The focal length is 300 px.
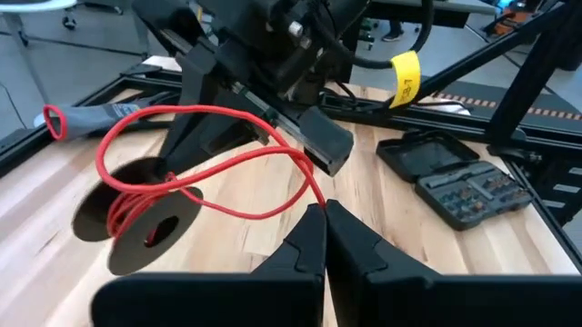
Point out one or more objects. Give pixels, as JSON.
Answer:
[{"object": "red cord", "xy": [196, 144]}]

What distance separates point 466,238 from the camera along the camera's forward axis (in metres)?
0.373

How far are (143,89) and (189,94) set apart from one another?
458 millimetres

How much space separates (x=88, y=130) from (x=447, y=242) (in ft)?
1.729

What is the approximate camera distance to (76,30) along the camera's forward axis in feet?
10.103

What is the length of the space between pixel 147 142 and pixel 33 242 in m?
0.201

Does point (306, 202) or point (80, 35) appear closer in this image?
point (306, 202)

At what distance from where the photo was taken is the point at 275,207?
15.09 inches

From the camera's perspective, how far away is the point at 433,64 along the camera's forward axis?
10.532ft

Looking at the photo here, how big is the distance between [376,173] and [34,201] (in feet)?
1.490

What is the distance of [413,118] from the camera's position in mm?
573

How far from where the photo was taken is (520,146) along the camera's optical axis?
54.7cm

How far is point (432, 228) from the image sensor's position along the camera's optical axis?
382mm

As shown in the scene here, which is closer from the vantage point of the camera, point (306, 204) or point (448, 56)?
point (306, 204)

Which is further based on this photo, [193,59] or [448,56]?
[448,56]

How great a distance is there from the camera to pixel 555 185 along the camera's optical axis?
1.892 ft

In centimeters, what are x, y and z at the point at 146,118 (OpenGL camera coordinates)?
(-25.0, 8.2, -50.0)

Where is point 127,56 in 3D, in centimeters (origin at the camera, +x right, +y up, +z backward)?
(-153.4, 101.9, -270.7)
